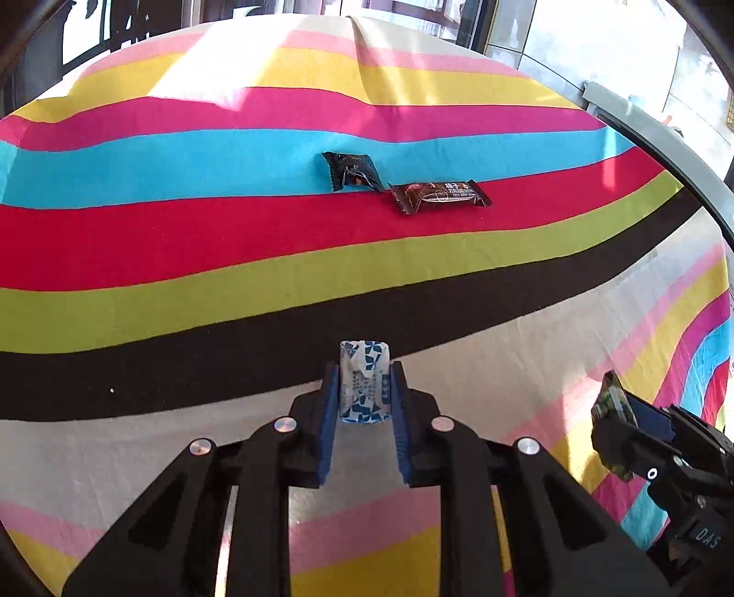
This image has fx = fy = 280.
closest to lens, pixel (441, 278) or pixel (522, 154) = pixel (441, 278)
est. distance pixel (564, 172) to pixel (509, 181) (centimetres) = 10.7
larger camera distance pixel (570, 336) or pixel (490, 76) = pixel (490, 76)
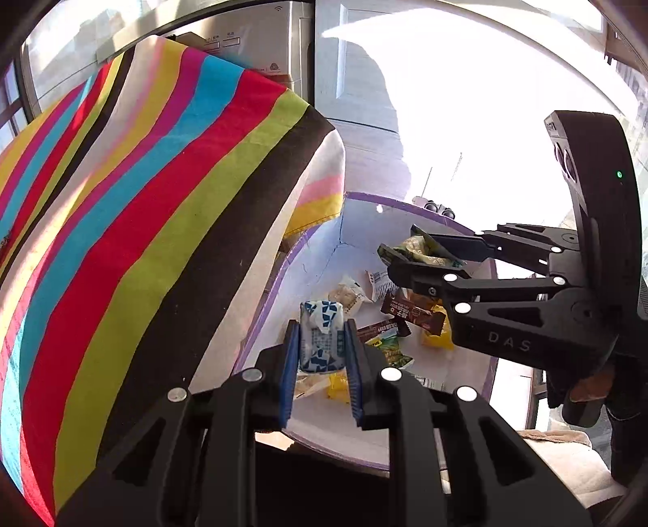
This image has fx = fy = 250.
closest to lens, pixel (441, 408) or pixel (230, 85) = pixel (441, 408)
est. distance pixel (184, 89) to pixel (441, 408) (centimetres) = 42.8
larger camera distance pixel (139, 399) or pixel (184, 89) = pixel (184, 89)
